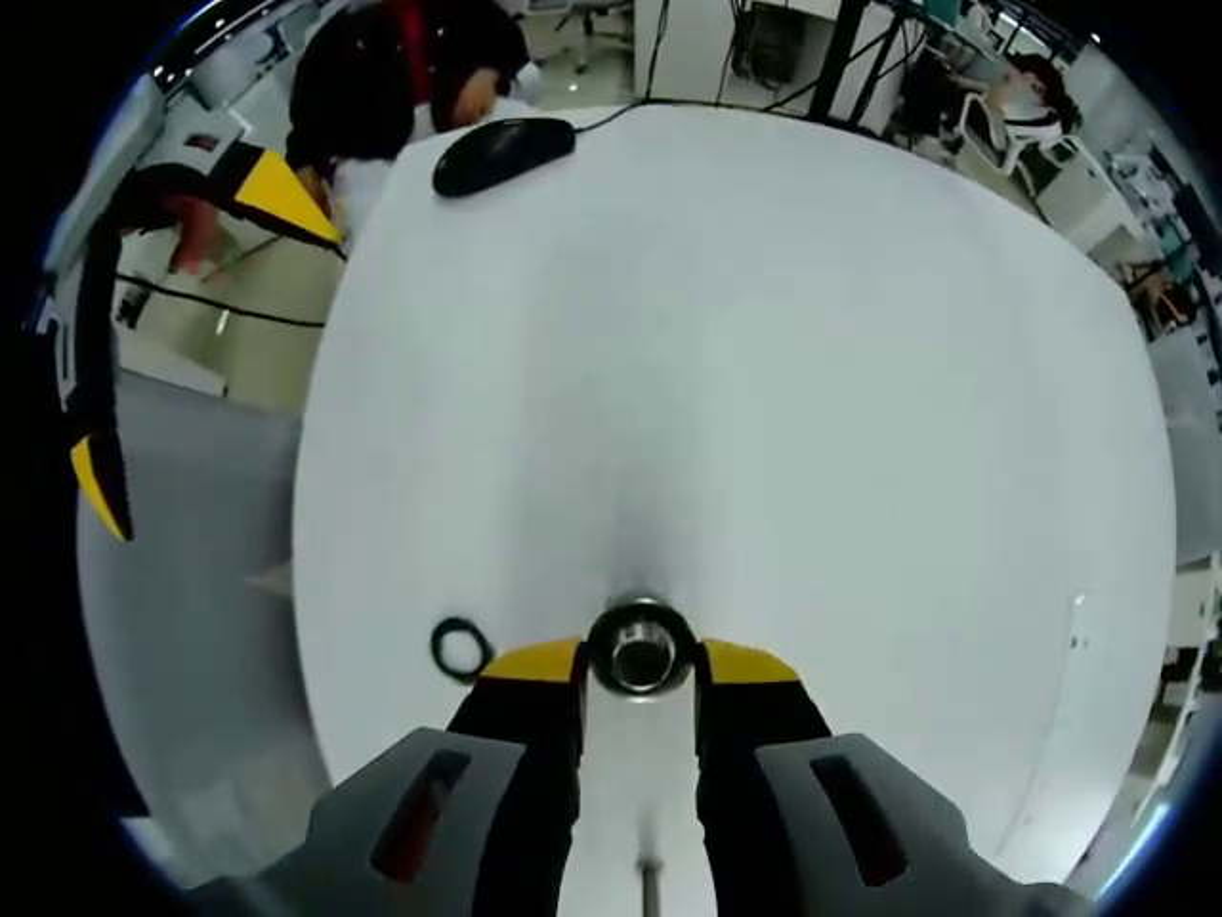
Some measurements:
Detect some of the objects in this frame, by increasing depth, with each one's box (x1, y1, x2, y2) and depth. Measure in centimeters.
1. black rubber ring: [586, 600, 699, 699]; 12.5 cm
2. black computer mouse: [433, 118, 577, 199]; 20.8 cm

